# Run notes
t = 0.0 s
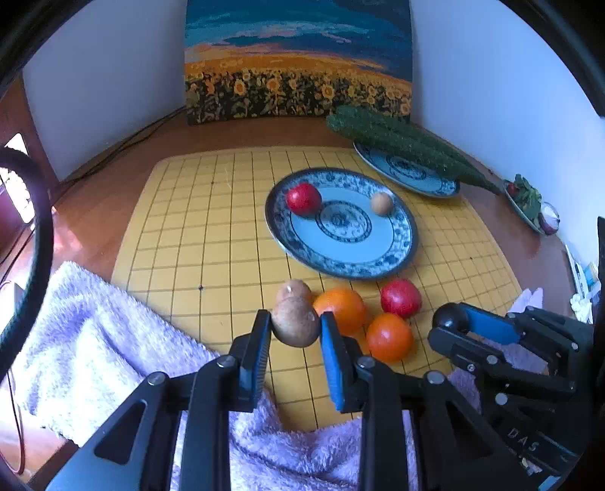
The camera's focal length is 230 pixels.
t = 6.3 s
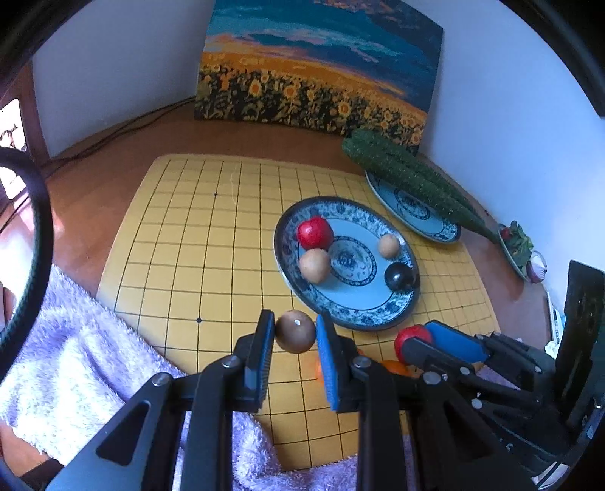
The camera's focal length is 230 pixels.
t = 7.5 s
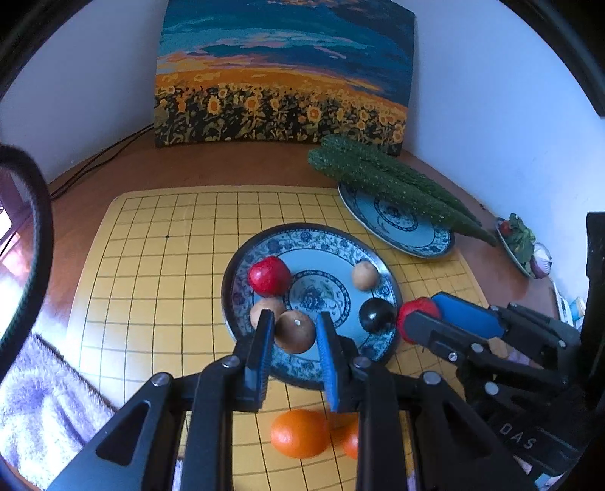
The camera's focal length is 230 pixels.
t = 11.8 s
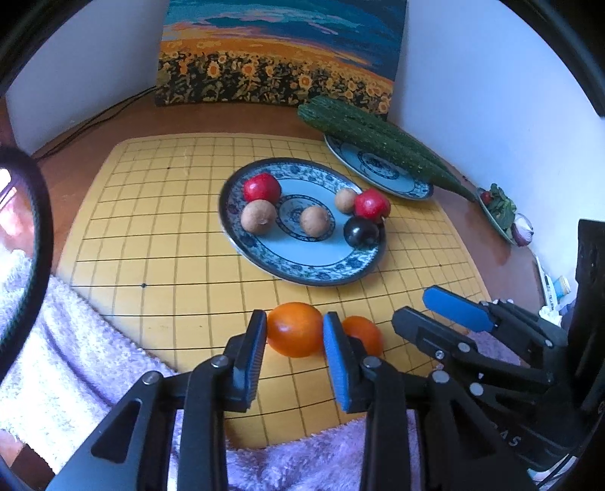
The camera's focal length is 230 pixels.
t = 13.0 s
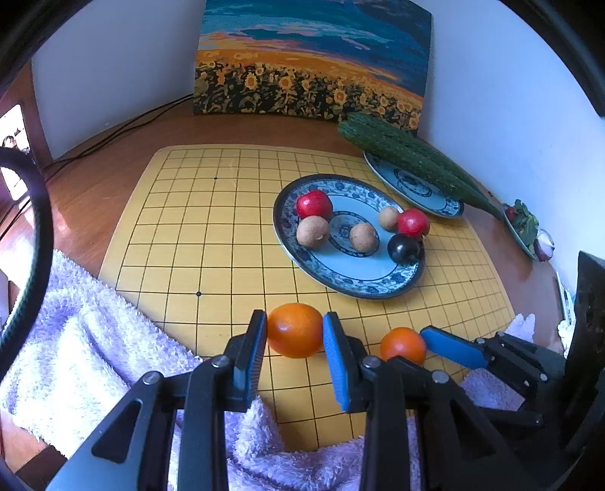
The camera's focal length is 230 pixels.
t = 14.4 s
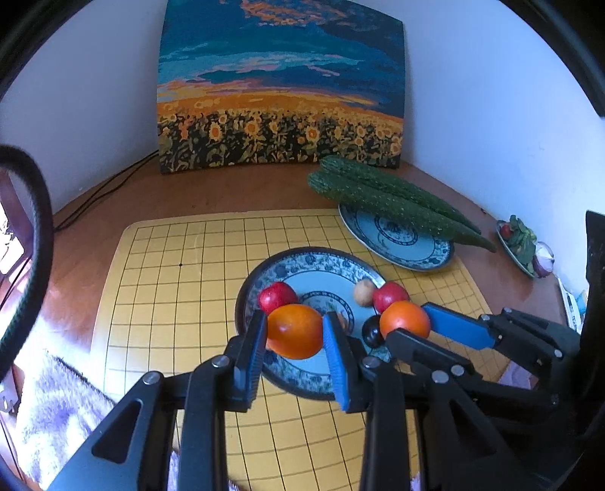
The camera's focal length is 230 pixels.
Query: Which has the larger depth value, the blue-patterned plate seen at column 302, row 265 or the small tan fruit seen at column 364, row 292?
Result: blue-patterned plate
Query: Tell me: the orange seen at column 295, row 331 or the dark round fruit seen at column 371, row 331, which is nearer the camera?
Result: orange
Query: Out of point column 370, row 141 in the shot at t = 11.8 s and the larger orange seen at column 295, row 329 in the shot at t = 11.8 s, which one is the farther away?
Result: point column 370, row 141 in the shot at t = 11.8 s
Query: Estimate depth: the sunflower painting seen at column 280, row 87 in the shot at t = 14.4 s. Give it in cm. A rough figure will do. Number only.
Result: 32
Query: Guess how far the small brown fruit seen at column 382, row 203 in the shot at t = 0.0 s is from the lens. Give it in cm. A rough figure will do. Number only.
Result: 21
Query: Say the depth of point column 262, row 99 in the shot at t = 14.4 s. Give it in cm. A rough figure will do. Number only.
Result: 32
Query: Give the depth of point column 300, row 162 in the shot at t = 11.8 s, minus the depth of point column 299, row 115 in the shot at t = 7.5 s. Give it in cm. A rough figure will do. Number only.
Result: -11
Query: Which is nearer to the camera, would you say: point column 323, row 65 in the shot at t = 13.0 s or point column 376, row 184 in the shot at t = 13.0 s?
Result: point column 376, row 184 in the shot at t = 13.0 s
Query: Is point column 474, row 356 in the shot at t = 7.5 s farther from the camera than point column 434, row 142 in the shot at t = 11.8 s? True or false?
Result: False
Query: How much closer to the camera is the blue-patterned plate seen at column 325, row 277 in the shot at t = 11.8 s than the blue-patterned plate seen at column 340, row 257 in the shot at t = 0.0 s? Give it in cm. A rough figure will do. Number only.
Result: 3
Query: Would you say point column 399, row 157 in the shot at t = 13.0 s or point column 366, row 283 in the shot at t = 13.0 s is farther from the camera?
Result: point column 399, row 157 in the shot at t = 13.0 s
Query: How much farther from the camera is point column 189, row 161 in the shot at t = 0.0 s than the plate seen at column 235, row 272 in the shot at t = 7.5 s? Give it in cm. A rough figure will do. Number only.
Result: 10
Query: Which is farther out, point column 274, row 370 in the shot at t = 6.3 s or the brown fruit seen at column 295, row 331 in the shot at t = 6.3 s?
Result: point column 274, row 370 in the shot at t = 6.3 s
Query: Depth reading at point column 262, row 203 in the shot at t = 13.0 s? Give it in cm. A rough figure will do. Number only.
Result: 22
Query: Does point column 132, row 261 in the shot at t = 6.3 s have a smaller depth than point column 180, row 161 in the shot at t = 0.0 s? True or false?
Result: True
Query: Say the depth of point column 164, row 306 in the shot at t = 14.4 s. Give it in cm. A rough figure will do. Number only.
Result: 19
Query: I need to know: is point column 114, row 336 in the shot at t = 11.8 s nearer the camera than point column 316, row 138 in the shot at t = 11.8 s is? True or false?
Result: True
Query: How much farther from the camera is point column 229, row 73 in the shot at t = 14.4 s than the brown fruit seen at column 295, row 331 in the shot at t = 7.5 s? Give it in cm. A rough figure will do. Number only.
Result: 17
